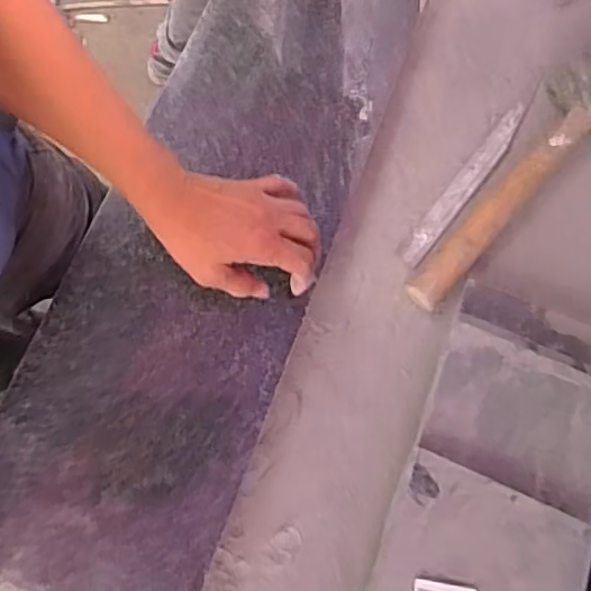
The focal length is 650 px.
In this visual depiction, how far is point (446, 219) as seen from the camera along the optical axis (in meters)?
0.705

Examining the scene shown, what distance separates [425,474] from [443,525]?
3.7 centimetres

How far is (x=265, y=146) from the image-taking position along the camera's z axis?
0.650 metres

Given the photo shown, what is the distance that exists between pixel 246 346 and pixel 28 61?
1.092ft

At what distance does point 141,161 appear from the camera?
1.531 feet

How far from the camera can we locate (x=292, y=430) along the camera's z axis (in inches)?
25.93

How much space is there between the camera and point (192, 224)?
512 mm

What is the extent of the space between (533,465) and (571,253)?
0.235 metres

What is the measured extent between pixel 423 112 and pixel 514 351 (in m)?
0.272

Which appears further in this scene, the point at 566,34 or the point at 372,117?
the point at 566,34

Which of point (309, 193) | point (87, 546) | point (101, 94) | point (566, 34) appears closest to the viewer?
point (101, 94)

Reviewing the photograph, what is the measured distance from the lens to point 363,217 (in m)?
0.700

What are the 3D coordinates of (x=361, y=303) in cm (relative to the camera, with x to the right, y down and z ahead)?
(6.4, 0.3, 68.1)

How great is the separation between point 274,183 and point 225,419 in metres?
0.213

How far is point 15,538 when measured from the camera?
0.572 meters

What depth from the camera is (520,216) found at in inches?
27.98

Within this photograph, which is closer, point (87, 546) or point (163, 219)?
point (163, 219)

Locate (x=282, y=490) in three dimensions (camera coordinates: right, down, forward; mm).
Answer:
(-16, 170, 650)

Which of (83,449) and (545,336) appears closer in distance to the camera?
(83,449)

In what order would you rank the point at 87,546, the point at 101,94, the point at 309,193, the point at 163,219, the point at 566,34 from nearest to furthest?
the point at 101,94
the point at 163,219
the point at 87,546
the point at 309,193
the point at 566,34

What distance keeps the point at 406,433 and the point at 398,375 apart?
0.166 ft

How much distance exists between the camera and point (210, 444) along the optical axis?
23.68 inches

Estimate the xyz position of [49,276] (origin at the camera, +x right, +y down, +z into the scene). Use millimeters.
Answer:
(-256, -21, 665)
